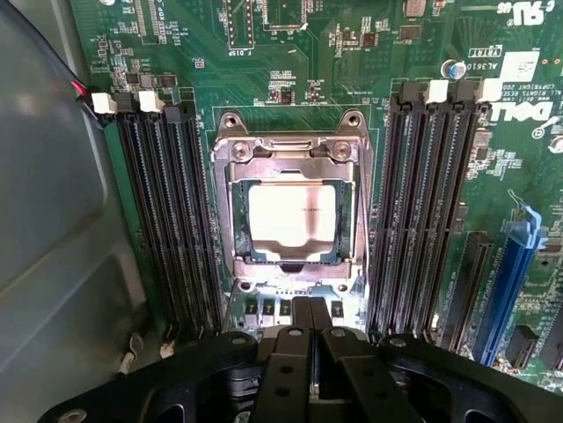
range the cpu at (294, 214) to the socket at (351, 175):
3.3 centimetres
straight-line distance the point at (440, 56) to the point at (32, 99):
16.1 centimetres
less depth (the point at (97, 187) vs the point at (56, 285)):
the point at (56, 285)
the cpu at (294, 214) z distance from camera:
17.2 centimetres
